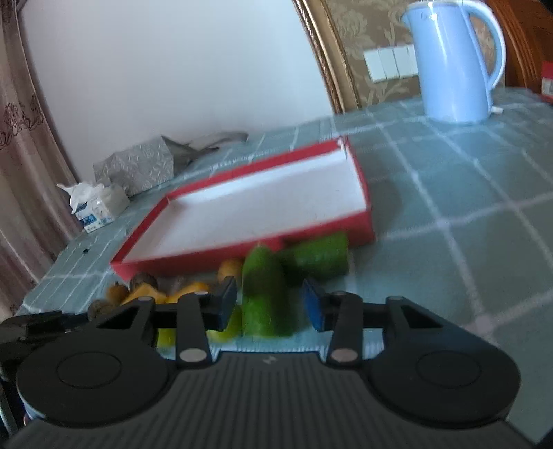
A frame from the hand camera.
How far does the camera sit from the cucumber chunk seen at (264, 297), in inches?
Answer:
6.4
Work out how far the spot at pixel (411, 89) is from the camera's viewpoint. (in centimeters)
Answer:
58.7
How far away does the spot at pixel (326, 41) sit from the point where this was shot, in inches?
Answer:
22.0
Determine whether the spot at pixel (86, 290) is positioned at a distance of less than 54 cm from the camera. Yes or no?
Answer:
Yes
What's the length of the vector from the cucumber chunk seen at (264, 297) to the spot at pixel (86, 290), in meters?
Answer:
0.344
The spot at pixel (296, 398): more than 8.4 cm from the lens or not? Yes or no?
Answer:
No
